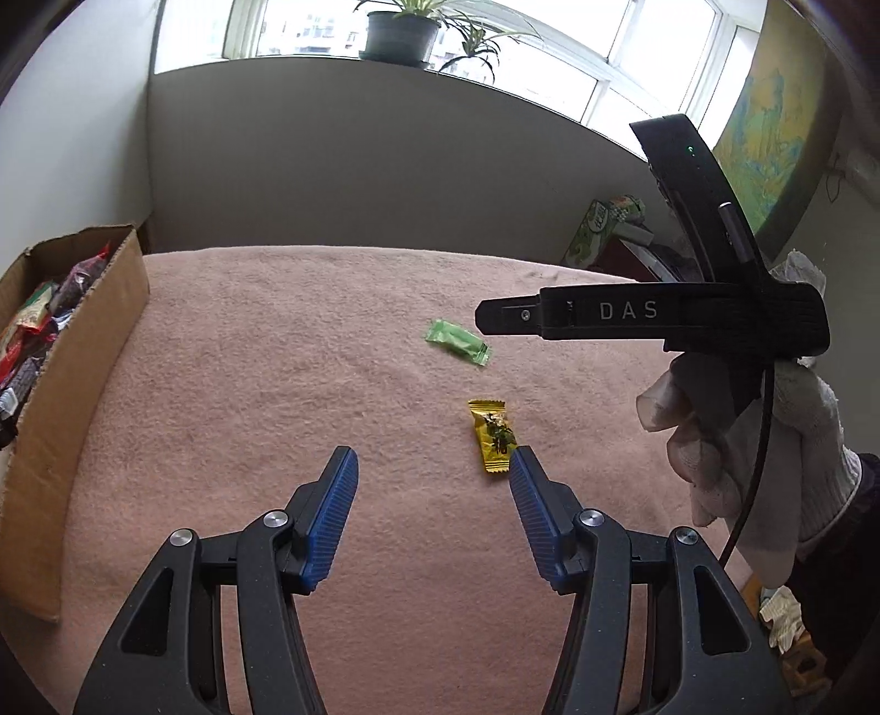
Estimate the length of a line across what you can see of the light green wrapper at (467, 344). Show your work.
Real span ≈ 4.9 cm
Edges: (430, 327), (490, 355)
Span in pixels = sqrt((490 - 430)^2 + (355 - 327)^2) = 66 px
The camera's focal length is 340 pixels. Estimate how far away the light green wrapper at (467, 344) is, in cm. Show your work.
Distance = focal length * real span / span in pixels = 340 * 4.9 / 66 = 25.2 cm
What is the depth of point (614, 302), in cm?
10.7
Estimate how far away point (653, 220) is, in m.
0.912
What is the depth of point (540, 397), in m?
0.236
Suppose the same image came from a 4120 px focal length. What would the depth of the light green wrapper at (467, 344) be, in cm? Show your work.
Distance = focal length * real span / span in pixels = 4120 * 4.9 / 66 = 305.9 cm
